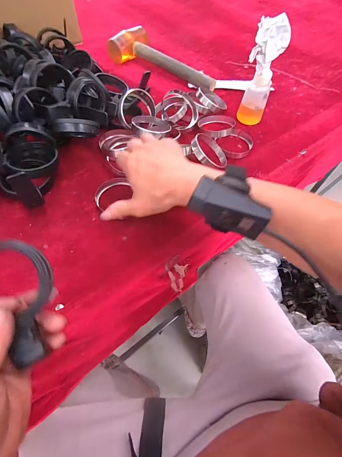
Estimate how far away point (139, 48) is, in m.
0.538
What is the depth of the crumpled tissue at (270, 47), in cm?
38.8
